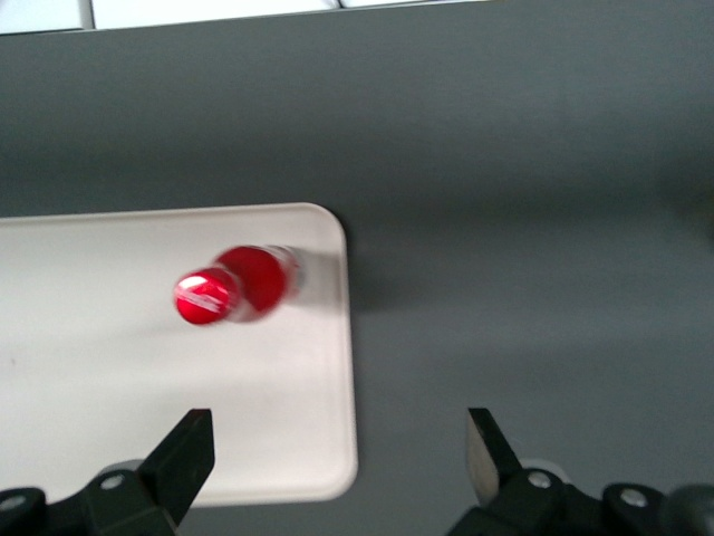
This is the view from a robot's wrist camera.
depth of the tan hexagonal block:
Not visible
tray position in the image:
(112, 392)
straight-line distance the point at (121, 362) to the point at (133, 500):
13.6 inches
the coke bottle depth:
9.4 inches
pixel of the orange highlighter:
Not visible
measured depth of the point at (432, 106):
15.1 inches
